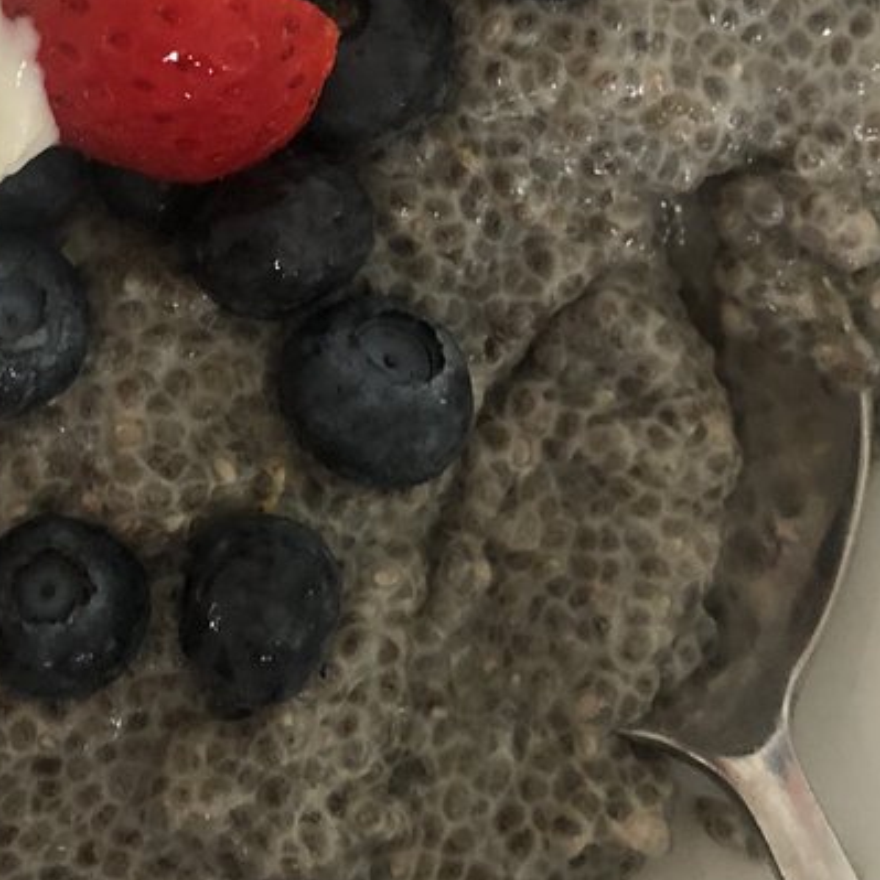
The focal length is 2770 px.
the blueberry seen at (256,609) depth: 8 inches
